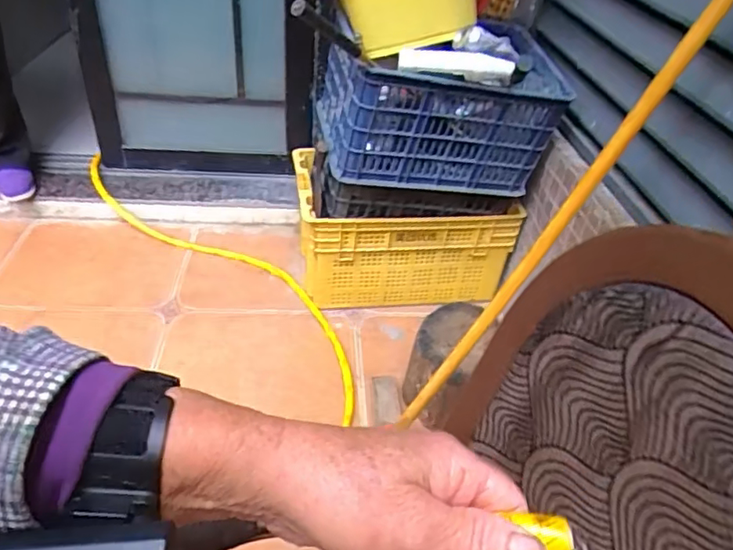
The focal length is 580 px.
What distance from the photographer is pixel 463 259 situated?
4.931 feet

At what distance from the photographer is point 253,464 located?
24.2 centimetres

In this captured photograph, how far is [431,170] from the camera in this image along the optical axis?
1291 millimetres

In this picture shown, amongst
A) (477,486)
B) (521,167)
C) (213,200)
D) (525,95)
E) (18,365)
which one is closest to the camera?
(18,365)

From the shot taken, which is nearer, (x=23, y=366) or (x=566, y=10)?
(x=23, y=366)

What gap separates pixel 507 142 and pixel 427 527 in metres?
1.12

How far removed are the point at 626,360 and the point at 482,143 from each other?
1.04 meters

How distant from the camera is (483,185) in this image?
1.34m

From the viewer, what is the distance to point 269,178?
1999 millimetres

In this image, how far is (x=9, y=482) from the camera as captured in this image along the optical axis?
0.692 ft

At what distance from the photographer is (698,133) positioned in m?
0.94

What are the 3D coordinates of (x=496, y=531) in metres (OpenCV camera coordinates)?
(0.057, 0.112, 0.252)

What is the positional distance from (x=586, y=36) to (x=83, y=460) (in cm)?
141.4

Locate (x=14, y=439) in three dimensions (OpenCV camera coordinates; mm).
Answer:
(-131, 61, 214)

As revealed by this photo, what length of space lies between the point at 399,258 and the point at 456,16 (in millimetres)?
579

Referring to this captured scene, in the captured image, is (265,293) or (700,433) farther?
(265,293)

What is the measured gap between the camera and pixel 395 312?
62.57 inches

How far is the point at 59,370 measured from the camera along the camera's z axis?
235 millimetres

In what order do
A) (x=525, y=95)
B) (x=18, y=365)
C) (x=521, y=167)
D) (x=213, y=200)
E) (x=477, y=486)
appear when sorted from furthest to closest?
(x=213, y=200) > (x=521, y=167) > (x=525, y=95) > (x=477, y=486) > (x=18, y=365)

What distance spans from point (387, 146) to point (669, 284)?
1.02m

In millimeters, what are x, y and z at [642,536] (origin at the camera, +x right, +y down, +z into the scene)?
(128, 121, 267)

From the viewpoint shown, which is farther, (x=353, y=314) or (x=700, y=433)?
(x=353, y=314)

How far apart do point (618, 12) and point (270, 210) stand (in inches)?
44.47
